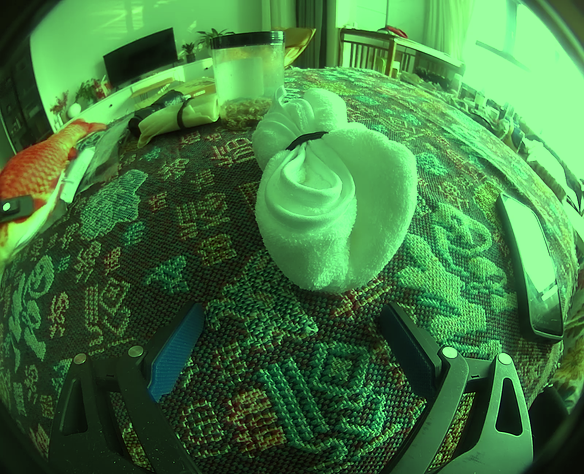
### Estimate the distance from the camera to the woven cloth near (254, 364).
3.8 inches.

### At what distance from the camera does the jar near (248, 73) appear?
7.5 inches.

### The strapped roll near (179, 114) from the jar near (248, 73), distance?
3.8 inches.

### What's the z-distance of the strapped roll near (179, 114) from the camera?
8.5 inches.

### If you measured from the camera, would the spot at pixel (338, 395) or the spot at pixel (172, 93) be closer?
The spot at pixel (338, 395).

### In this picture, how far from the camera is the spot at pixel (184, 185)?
7.1 inches.

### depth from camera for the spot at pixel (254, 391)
3.5 inches.

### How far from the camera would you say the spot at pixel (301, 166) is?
3.9 inches.

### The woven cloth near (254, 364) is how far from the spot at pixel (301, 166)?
3.8 inches.

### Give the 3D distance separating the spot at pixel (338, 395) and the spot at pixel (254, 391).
1.6 inches.

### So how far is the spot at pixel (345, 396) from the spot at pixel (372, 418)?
0.7 inches.

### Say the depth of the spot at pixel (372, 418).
3.0 inches.

